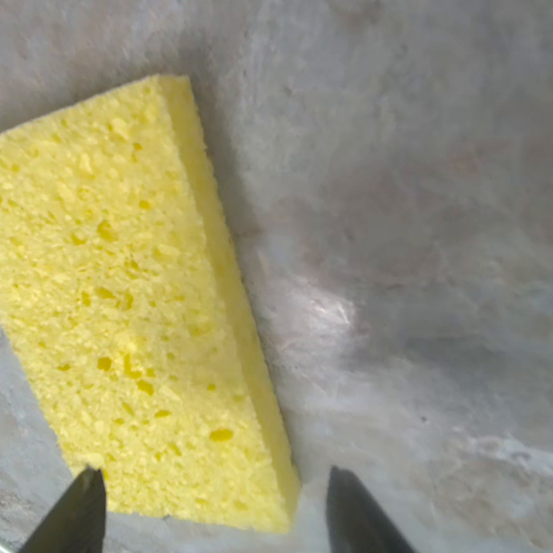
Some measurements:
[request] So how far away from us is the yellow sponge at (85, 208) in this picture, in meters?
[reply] 0.103 meters
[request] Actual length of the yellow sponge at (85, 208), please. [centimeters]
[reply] 11.8 centimeters
